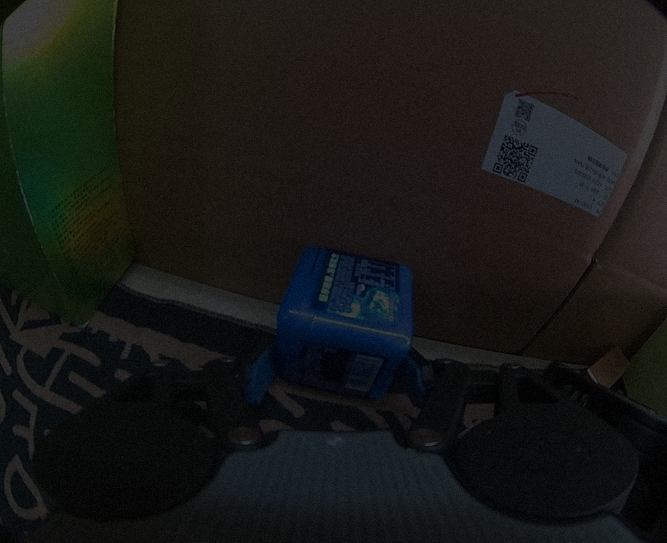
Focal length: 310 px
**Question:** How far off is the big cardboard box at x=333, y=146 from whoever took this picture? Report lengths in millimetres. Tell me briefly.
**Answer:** Its depth is about 125mm.

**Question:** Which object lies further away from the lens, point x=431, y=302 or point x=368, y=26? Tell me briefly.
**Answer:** Point x=431, y=302, I'd say.

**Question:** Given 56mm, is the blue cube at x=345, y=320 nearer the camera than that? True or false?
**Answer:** false

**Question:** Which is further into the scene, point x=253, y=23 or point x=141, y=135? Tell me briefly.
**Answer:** I'd go with point x=141, y=135.

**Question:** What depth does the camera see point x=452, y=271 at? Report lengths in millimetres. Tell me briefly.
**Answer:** Point x=452, y=271 sits about 157mm away.

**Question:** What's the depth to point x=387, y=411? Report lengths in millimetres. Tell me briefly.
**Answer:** The depth is 146mm.

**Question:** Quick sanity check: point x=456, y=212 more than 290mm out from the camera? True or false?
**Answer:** false

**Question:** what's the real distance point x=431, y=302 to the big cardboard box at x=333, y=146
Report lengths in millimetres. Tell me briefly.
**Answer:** Somewhere around 102mm.

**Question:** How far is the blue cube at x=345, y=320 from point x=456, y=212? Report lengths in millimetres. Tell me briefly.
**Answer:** Looks like 73mm.

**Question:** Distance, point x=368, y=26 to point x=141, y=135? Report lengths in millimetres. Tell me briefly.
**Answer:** Around 121mm, point to point.

